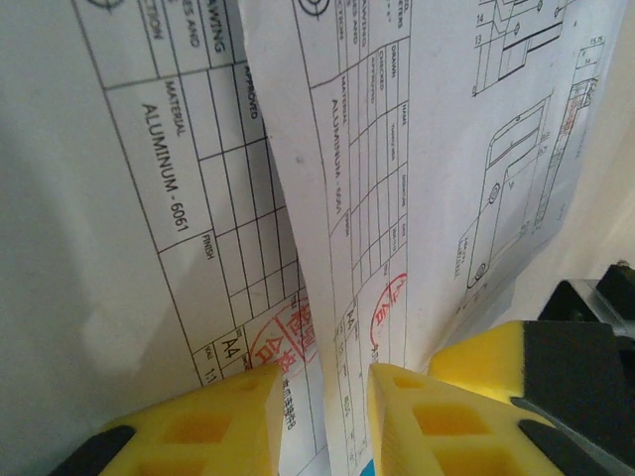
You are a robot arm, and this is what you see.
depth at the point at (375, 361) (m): 0.12
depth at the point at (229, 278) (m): 0.07
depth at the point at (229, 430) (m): 0.06
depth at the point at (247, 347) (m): 0.08
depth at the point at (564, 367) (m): 0.13
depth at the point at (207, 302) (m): 0.07
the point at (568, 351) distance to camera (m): 0.14
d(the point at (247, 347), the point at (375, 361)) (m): 0.06
